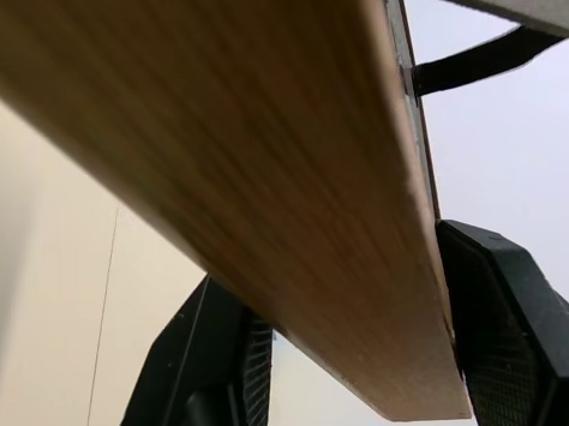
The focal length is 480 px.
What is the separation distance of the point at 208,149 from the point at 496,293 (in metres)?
0.04

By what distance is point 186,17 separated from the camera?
0.117ft

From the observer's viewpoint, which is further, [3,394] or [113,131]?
[3,394]

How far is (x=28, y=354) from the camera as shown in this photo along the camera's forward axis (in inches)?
9.65

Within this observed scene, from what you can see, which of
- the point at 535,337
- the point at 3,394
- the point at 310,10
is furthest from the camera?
the point at 3,394

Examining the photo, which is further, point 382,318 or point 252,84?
point 382,318

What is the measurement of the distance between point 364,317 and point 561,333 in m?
0.03

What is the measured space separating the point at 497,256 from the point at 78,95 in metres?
0.06

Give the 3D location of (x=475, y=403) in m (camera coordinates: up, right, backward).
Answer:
(-0.032, 0.032, -0.077)

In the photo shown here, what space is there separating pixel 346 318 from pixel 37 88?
46mm

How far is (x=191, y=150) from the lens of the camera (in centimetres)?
4.6

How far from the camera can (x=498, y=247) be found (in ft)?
0.23

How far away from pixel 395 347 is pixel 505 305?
0.061 ft

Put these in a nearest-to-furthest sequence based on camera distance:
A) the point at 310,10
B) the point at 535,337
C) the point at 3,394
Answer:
the point at 310,10 < the point at 535,337 < the point at 3,394

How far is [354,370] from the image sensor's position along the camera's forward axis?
81 mm

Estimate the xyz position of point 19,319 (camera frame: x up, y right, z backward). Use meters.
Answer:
(-0.053, -0.131, -0.244)

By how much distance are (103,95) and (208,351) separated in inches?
1.44

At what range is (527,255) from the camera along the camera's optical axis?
0.07 m

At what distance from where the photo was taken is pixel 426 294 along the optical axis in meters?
0.06

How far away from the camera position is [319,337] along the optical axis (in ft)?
0.23

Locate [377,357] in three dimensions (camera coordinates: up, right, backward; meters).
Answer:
(-0.023, 0.015, -0.076)

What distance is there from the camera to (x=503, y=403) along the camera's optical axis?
0.216 feet
